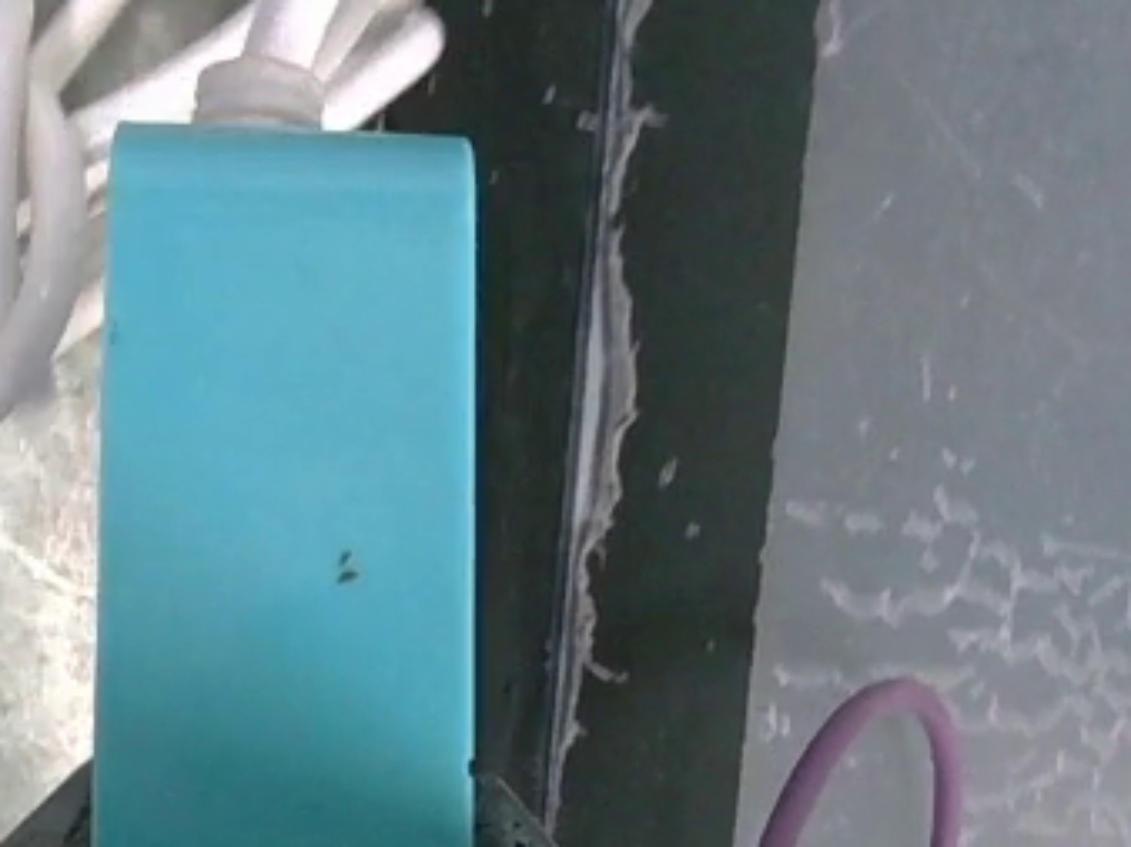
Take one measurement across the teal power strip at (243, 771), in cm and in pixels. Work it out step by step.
True size ≈ 3.0 cm
Edge pixels: (97, 771), (468, 773)
Size in pixels = √((468 − 97)² + (773 − 771)²) = 371 px
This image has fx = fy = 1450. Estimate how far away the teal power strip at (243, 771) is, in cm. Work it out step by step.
Depth = focal length × true size / size in pixels = 1450 × 3.0 / 371 = 11.7 cm
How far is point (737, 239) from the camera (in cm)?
31.8
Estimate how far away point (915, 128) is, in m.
0.338
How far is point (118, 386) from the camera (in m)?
0.116
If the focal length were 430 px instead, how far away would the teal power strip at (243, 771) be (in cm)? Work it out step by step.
Depth = focal length × true size / size in pixels = 430 × 3.0 / 371 = 3.5 cm
